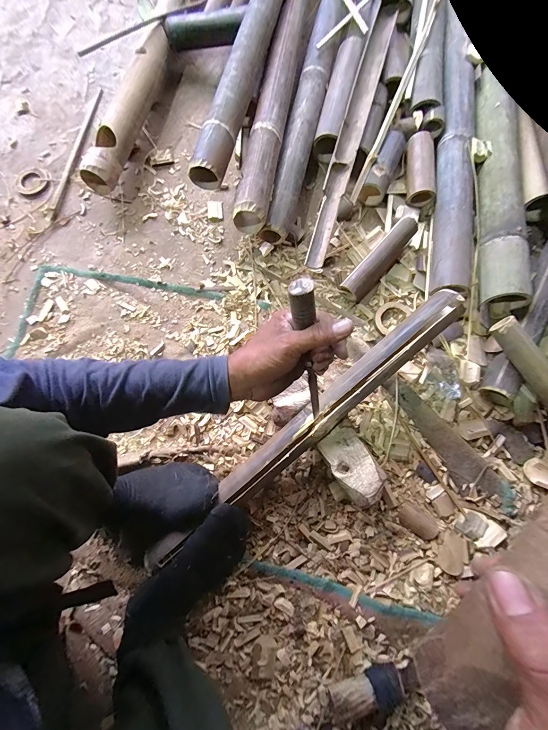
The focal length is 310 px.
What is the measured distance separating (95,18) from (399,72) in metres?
0.769

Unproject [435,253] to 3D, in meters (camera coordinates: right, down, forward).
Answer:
(0.314, -0.218, 0.598)

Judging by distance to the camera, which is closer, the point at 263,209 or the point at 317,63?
the point at 263,209

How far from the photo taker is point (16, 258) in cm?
62.7

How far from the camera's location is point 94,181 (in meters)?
0.604

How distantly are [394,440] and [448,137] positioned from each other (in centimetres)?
63.4

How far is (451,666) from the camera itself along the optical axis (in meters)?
0.165

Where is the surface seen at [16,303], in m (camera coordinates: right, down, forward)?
(-0.509, -0.121, 0.608)

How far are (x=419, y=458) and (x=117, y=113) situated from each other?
2.907 ft

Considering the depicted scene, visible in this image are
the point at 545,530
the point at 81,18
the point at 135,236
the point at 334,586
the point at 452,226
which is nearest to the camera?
the point at 545,530

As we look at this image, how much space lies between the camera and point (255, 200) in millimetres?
532

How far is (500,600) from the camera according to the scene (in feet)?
0.471

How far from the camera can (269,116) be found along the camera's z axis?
0.592 meters

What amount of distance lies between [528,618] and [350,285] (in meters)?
0.526

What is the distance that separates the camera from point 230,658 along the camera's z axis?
0.496 metres

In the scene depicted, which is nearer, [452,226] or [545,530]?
[545,530]

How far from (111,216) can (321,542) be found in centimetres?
77.0

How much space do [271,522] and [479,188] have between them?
0.763m

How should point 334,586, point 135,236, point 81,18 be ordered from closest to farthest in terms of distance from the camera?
point 334,586
point 135,236
point 81,18

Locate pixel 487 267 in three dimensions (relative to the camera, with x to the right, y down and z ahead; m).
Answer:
(0.409, -0.186, 0.589)

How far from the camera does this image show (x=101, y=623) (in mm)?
496

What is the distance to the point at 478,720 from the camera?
15.2cm

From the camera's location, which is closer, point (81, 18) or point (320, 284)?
point (320, 284)
